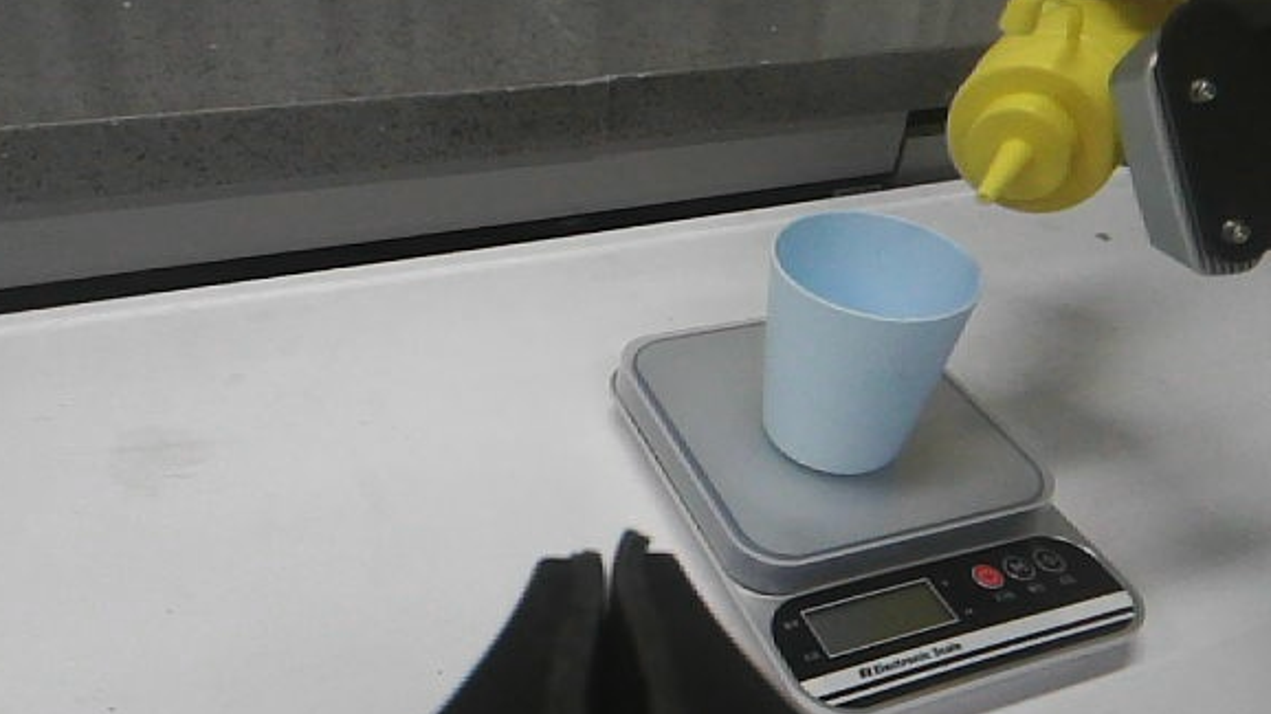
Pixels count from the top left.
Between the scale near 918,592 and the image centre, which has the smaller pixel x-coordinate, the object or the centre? The centre.
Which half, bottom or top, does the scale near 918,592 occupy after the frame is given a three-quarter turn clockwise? Top.
